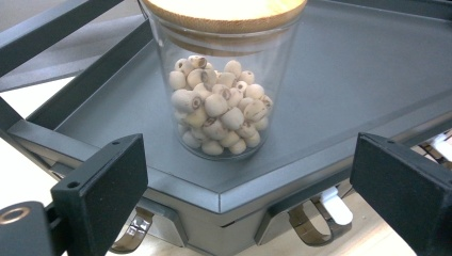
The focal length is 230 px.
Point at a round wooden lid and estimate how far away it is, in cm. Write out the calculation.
Position in the image: (256, 18)
Edges: (159, 17), (295, 17)
Size in pixels = 295 - 159 = 136 px
Real size ≈ 5.3 cm
Distance = focal length * real size / size in pixels = 230 * 5.3 / 136 = 9.0 cm
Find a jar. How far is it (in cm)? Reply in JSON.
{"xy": [223, 40], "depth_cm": 8.8}
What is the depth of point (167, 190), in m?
0.103
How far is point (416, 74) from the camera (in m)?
0.197
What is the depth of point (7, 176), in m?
0.255
